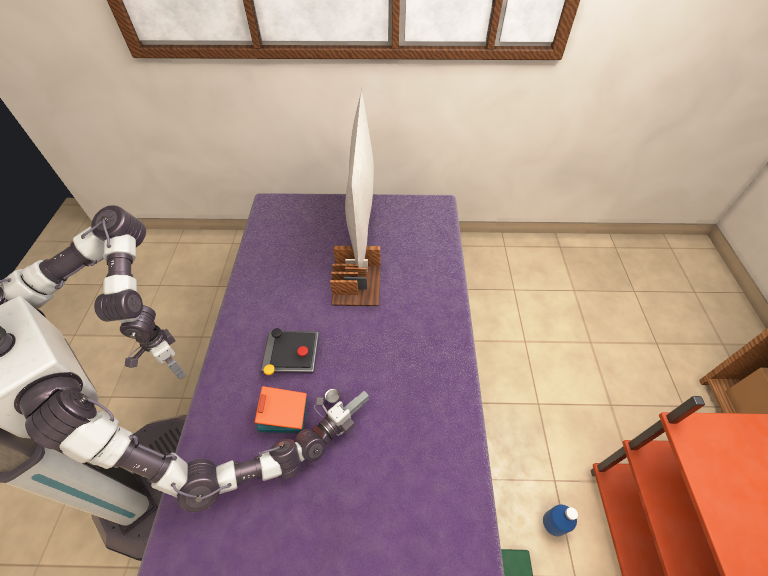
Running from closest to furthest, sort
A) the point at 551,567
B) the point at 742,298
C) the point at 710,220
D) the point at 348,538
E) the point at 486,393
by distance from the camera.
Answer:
1. the point at 348,538
2. the point at 551,567
3. the point at 486,393
4. the point at 742,298
5. the point at 710,220

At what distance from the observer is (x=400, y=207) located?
1932 mm

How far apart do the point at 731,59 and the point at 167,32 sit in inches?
102.11

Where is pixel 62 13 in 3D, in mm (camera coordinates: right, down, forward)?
(-1419, -1211, 1877)

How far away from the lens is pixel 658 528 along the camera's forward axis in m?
1.456

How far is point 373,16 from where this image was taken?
6.076 feet

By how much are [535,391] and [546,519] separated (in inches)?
23.70

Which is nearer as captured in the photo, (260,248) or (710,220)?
(260,248)

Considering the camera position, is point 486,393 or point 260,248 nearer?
point 260,248

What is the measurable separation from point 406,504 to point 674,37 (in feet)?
7.365

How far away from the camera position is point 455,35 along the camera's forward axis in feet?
6.254

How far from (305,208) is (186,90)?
0.925 m

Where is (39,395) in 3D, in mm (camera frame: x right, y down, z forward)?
(-740, 231, 914)

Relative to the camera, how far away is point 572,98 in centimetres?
213.9

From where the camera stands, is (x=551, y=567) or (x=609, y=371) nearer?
(x=551, y=567)

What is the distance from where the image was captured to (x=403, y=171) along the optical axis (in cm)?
250.7

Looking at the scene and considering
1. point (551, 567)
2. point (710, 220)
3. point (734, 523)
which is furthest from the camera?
point (710, 220)

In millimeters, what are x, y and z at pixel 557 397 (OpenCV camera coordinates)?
(877, 554, 2152)

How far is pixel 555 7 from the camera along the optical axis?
181.2 centimetres

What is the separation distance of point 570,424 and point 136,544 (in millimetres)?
1901

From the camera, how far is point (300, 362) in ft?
4.665

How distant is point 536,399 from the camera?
7.039ft

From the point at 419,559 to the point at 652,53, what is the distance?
2.290 metres
